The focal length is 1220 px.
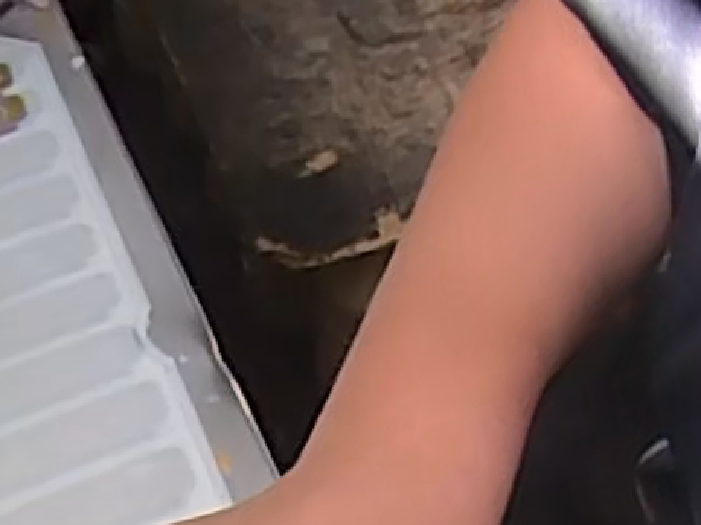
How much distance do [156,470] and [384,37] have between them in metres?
0.580

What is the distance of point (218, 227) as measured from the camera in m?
1.257

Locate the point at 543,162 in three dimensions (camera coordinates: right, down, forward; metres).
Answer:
(0.058, -0.030, 0.367)

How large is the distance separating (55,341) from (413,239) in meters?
0.169

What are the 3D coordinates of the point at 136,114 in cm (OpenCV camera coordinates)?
(-24.4, -16.9, 138.7)

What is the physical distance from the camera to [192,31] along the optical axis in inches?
37.99

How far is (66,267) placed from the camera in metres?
0.495

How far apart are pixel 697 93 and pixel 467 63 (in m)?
0.611

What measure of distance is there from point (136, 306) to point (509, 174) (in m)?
0.178

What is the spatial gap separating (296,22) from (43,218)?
1.618 feet

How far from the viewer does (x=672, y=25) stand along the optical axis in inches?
13.18

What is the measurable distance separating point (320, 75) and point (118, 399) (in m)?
0.512

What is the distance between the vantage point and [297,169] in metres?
0.862

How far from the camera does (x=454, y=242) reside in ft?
1.188

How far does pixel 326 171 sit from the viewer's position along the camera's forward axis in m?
0.863

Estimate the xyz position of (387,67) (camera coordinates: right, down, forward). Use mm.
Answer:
(29, -150, 929)

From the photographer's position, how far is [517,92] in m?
0.387

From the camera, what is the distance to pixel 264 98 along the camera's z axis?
91.9cm
